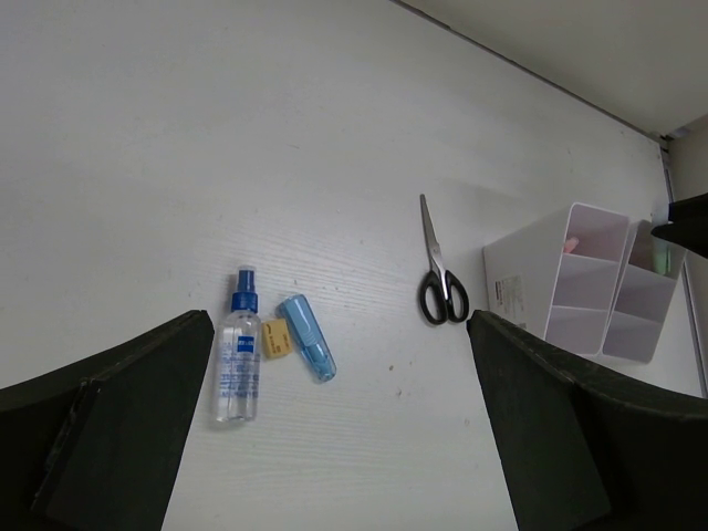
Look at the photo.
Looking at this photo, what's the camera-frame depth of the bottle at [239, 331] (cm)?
35.7 centimeters

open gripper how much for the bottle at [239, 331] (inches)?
1.3 inches

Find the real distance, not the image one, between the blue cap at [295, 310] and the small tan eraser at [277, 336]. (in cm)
3.0 centimeters

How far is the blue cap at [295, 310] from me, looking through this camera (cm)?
39.8 centimeters

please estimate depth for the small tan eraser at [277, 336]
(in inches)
15.2 inches

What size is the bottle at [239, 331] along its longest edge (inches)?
5.0 inches

